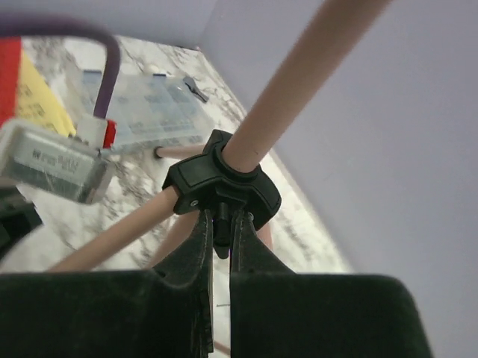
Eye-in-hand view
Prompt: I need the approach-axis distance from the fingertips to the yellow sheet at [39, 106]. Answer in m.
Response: 0.265 m.

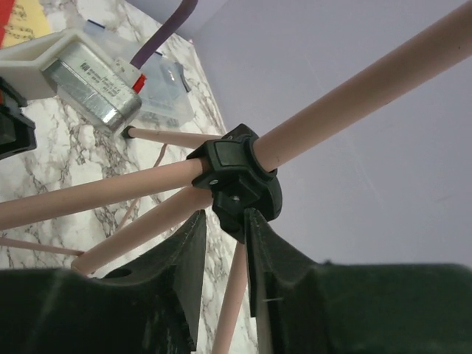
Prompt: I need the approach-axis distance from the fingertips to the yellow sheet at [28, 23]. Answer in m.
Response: 0.335 m.

